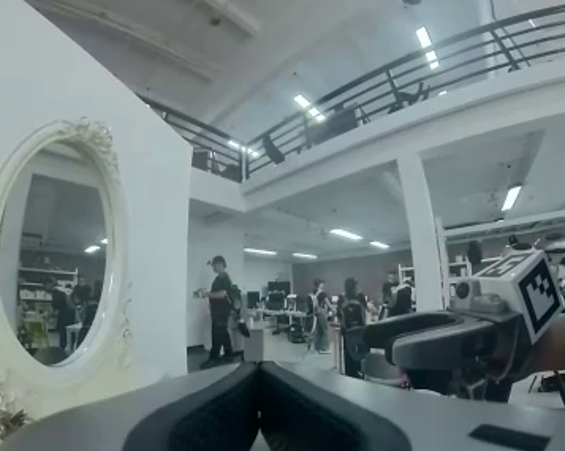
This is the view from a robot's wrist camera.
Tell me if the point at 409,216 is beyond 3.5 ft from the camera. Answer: Yep
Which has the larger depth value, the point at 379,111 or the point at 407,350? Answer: point at 379,111
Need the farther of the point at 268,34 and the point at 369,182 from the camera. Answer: point at 268,34
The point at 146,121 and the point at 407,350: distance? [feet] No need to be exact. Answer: 5
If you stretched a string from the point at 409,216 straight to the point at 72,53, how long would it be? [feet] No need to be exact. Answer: 9
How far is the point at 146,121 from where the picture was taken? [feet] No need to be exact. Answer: 4
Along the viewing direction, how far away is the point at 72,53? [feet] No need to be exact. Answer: 3
